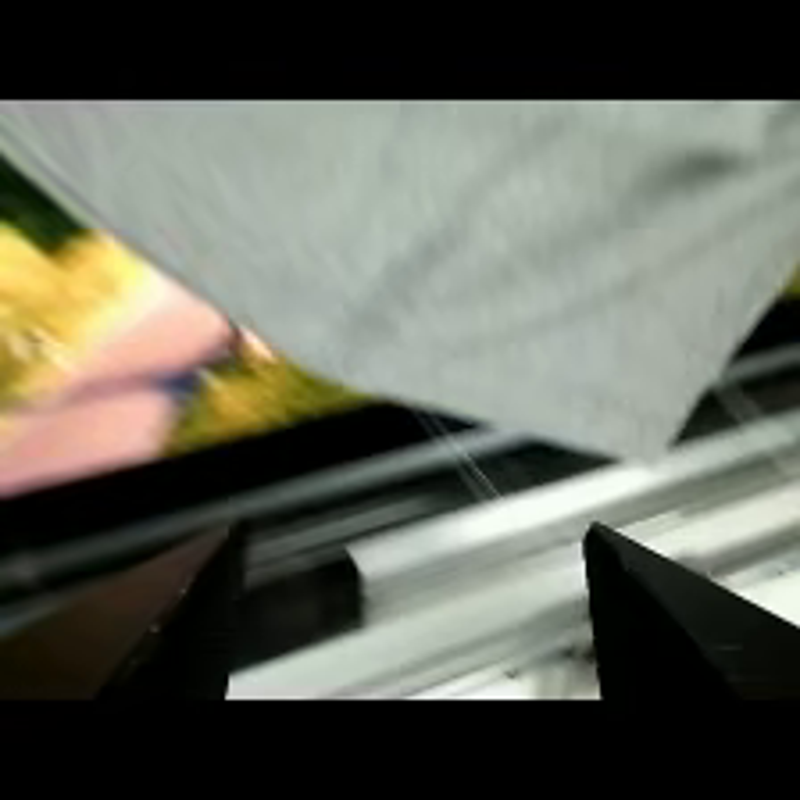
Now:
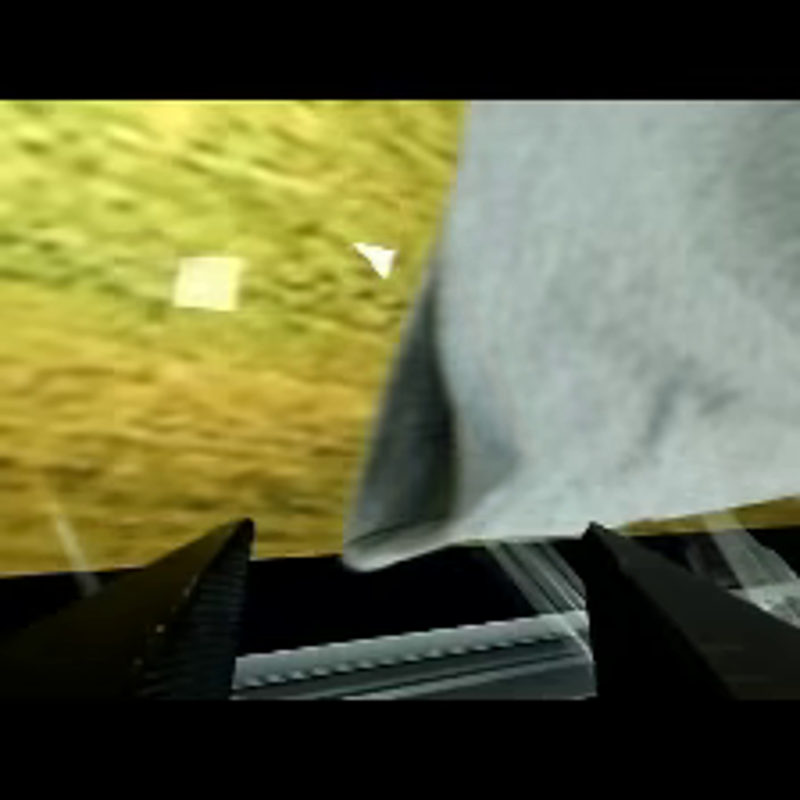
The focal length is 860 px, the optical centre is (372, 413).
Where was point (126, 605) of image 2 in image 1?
on the gripper
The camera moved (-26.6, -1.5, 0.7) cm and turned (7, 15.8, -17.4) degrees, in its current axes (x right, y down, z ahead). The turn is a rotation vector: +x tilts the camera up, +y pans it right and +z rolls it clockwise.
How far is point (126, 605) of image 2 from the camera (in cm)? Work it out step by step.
Match in image 1: it moves with the camera, so can't triangulate
Estimated depth: about 8.6 cm
